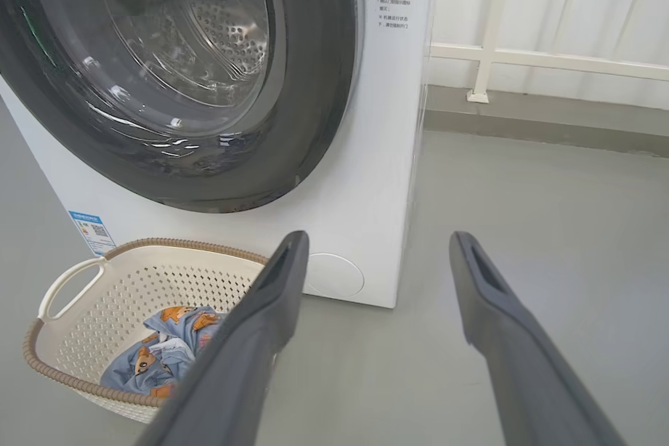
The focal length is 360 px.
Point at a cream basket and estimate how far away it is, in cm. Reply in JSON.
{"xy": [121, 300], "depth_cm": 51.8}
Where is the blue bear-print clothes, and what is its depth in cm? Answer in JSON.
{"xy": [165, 351], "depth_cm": 42.4}
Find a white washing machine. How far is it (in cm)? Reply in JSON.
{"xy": [383, 163], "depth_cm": 41.0}
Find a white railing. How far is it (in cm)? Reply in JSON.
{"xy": [629, 68], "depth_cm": 102.4}
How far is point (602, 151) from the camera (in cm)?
104.0
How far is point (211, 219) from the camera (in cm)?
52.4
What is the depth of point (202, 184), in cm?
43.1
